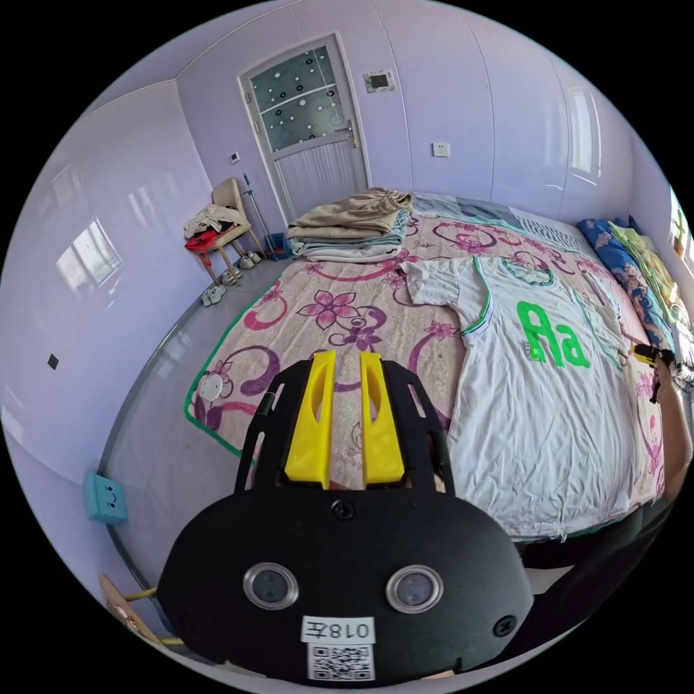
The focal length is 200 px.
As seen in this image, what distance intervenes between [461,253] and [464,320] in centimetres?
45.1

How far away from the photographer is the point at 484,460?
31.6 cm

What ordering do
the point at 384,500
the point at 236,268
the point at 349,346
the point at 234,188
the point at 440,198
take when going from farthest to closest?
the point at 236,268, the point at 234,188, the point at 440,198, the point at 349,346, the point at 384,500

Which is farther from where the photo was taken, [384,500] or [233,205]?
[233,205]

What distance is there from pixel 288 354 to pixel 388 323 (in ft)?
0.978

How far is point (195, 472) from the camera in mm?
1210

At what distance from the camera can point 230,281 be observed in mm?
2709

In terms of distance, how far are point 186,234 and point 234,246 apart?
855 millimetres

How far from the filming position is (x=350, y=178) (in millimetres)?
1718

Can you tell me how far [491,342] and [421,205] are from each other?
135.8 cm

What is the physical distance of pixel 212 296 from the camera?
251.6 cm

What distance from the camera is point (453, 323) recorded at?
1.788 feet

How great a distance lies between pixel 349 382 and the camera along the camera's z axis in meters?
0.476

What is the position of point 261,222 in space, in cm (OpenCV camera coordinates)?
(-126.9, -188.9, 240.3)

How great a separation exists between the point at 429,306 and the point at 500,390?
0.327 meters

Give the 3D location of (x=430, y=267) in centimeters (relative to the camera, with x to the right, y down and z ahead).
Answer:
(31.4, -33.5, 71.5)

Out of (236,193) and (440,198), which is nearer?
(440,198)

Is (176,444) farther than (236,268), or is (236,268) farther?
(236,268)

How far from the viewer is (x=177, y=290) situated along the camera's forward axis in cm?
226.0

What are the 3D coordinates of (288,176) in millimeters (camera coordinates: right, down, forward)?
(-760, -2192, 1867)

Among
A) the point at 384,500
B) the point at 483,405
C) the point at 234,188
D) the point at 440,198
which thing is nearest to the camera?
the point at 384,500

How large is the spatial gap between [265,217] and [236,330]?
266.4cm

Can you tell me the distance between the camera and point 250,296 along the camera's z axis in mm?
2409
